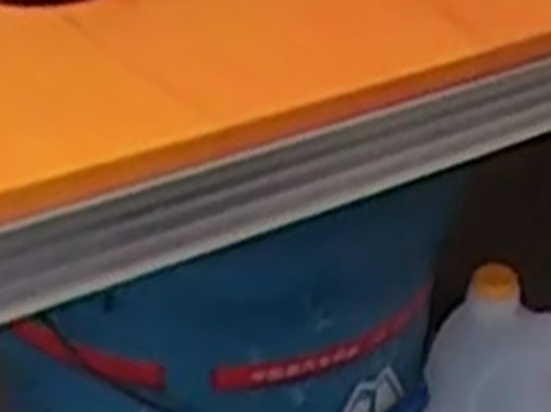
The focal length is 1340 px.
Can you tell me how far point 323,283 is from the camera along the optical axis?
0.672m

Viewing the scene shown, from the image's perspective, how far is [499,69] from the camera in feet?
1.400

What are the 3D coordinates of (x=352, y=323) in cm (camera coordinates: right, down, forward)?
(4.1, 6.3, 71.8)

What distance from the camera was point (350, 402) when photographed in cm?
76.8

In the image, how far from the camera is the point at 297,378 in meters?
0.732

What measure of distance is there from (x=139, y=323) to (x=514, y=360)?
22.4cm

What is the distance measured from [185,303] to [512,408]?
0.722 ft

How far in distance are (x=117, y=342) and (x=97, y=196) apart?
367 mm

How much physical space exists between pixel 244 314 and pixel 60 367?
116 millimetres

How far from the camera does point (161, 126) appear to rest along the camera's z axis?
15.53 inches

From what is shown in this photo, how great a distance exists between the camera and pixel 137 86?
407 millimetres

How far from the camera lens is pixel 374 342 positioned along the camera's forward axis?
749mm

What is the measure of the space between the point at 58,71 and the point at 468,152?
0.136 meters

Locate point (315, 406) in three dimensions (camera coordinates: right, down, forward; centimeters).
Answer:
(2.2, 11.3, 75.3)

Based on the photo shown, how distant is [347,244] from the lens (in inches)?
25.46

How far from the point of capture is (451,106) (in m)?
0.420

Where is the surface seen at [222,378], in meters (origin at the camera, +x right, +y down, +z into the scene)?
(-0.028, 0.092, 0.720)
